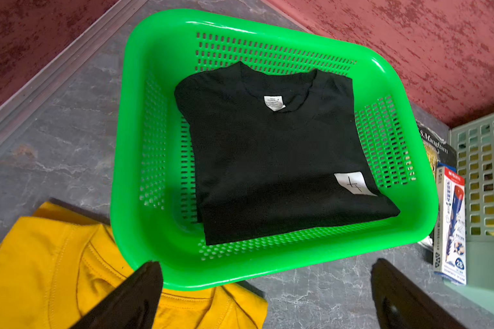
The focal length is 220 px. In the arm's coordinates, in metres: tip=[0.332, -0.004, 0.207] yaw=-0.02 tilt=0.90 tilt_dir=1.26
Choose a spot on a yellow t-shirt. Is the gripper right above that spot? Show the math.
Yellow t-shirt: pixel (57, 265)
Where the gripper would land: (220, 254)
Gap right in the picture ≈ -0.145 m
Gap up in the picture ≈ -0.010 m
Picture right, in the arm's axes = (cos(yaw), sin(yaw)) = (cos(-0.02), sin(-0.02)) = (1.000, -0.020)
Picture up, in the arm's axes = (-sin(yaw), cos(yaw)) = (0.020, 1.000)
Move = gap right * picture right + gap up * picture up = -0.145 * (1.000, -0.020) + (-0.010) * (0.020, 1.000) = (-0.145, -0.007) m
Target = tip + move = (0.332, -0.004) + (-0.145, -0.007) = (0.187, -0.011) m
Length of the move = sqrt((-0.145)^2 + (-0.007)^2) = 0.145 m
Lined up (within 0.02 m)? 0.145 >= 0.02, so no
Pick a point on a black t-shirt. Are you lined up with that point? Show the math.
Black t-shirt: pixel (285, 177)
Where the gripper would land: (220, 254)
Gap right in the picture ≈ 0.091 m
Gap up in the picture ≈ 0.087 m
Picture right, in the arm's axes = (cos(yaw), sin(yaw)) = (cos(-0.02), sin(-0.02)) = (1.000, -0.020)
Picture up, in the arm's axes = (-sin(yaw), cos(yaw)) = (0.020, 1.000)
Move = gap right * picture right + gap up * picture up = 0.091 * (1.000, -0.020) + 0.087 * (0.020, 1.000) = (0.093, 0.085) m
Target = tip + move = (0.332, -0.004) + (0.093, 0.085) = (0.425, 0.081) m
Length of the move = sqrt(0.093^2 + 0.085^2) = 0.126 m
Lined up (within 0.02 m)? 0.126 >= 0.02, so no
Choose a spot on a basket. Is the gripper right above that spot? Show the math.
Basket: pixel (184, 41)
Where the gripper would land: (220, 254)
Gap right in the picture ≈ -0.059 m
Gap up in the picture ≈ 0.217 m
Picture right, in the arm's axes = (cos(yaw), sin(yaw)) = (cos(-0.02), sin(-0.02)) = (1.000, -0.020)
Picture up, in the arm's axes = (-sin(yaw), cos(yaw)) = (0.020, 1.000)
Move = gap right * picture right + gap up * picture up = -0.059 * (1.000, -0.020) + 0.217 * (0.020, 1.000) = (-0.055, 0.218) m
Target = tip + move = (0.332, -0.004) + (-0.055, 0.218) = (0.277, 0.214) m
Length of the move = sqrt((-0.055)^2 + 0.218^2) = 0.225 m
Lined up (within 0.02 m)? 0.225 >= 0.02, so no
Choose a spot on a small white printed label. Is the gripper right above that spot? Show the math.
Small white printed label: pixel (350, 180)
Where the gripper would land: (220, 254)
Gap right in the picture ≈ 0.199 m
Gap up in the picture ≈ 0.091 m
Picture right, in the arm's axes = (cos(yaw), sin(yaw)) = (cos(-0.02), sin(-0.02)) = (1.000, -0.020)
Picture up, in the arm's axes = (-sin(yaw), cos(yaw)) = (0.020, 1.000)
Move = gap right * picture right + gap up * picture up = 0.199 * (1.000, -0.020) + 0.091 * (0.020, 1.000) = (0.201, 0.087) m
Target = tip + move = (0.332, -0.004) + (0.201, 0.087) = (0.533, 0.083) m
Length of the move = sqrt(0.201^2 + 0.087^2) = 0.219 m
Lined up (within 0.02 m)? 0.219 >= 0.02, so no
